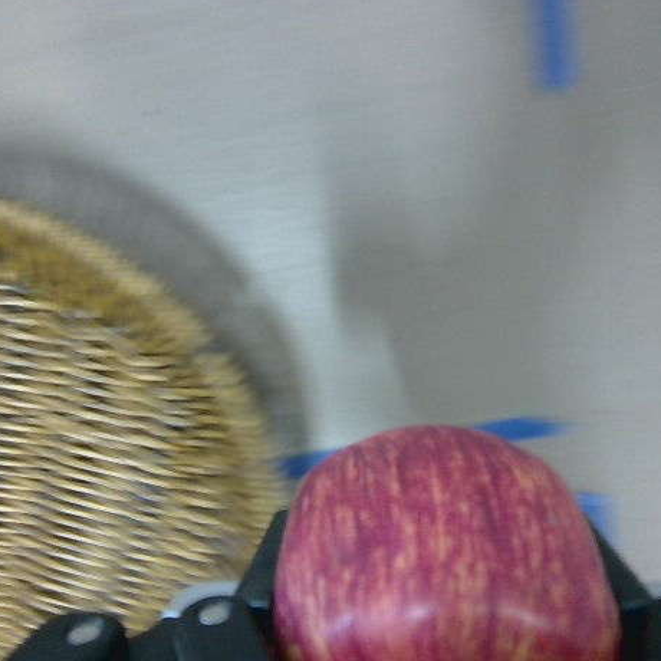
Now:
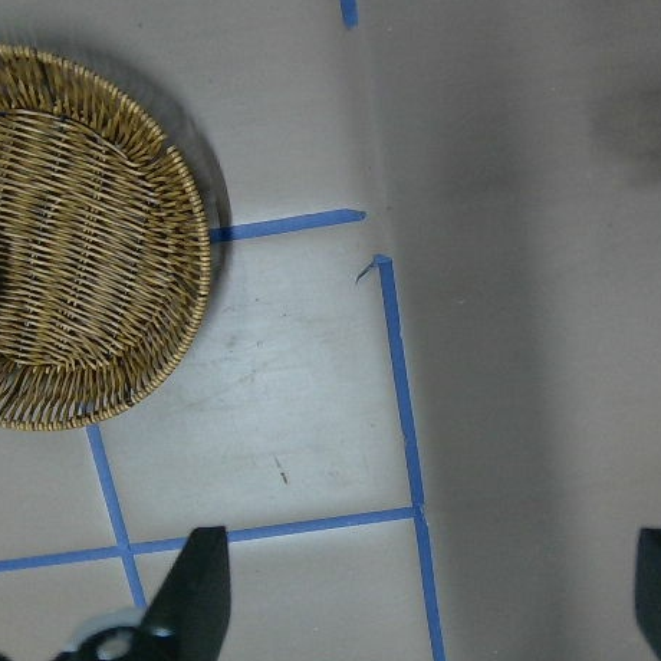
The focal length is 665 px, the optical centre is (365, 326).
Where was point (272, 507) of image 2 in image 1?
out of view
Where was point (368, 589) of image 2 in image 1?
out of view
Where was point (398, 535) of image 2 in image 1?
out of view
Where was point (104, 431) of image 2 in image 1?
out of view
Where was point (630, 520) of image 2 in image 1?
out of view
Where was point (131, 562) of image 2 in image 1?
out of view
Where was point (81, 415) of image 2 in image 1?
out of view
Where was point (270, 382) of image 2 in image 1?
out of view
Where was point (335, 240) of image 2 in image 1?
hidden
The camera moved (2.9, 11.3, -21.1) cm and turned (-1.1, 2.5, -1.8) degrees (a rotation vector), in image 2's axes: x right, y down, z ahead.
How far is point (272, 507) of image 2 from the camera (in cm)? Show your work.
In image 1: out of view, so can't triangulate
Depth ~ 52.0 cm
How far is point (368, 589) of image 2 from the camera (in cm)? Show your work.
In image 1: out of view, so can't triangulate
Depth ~ 53.8 cm
